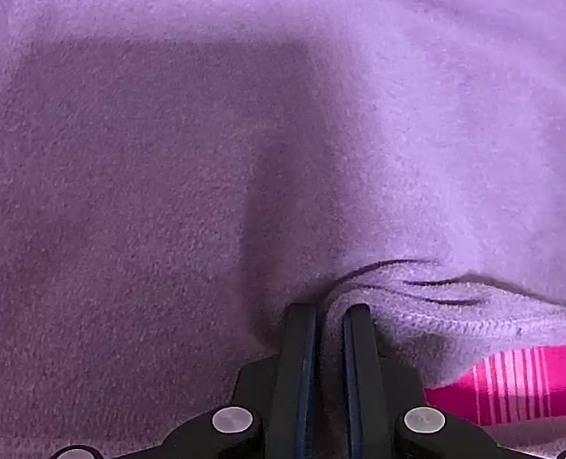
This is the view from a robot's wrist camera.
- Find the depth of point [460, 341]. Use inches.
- 5.2 in, roughly.
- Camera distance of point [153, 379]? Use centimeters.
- 11.0 cm.
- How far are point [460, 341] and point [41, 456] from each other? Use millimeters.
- ~109 mm
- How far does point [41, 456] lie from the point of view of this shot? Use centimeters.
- I'd estimate 9.6 cm.
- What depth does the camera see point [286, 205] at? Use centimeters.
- Close to 12.9 cm.
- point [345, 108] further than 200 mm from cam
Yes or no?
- no
